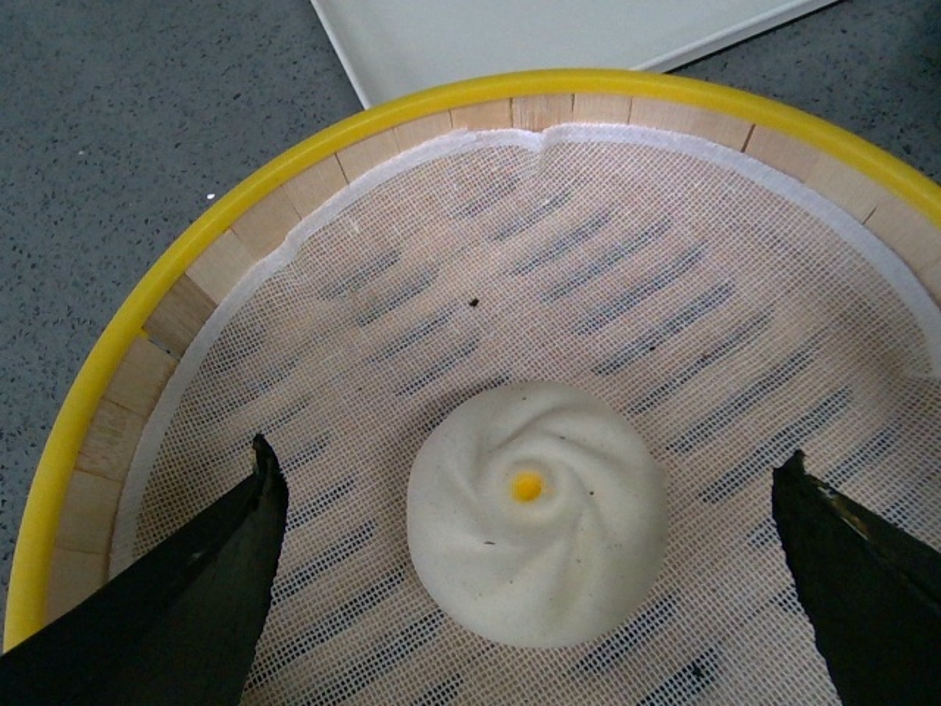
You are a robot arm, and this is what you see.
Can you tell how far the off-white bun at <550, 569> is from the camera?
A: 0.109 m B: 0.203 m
A
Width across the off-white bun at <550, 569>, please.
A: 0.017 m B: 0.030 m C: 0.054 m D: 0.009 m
C
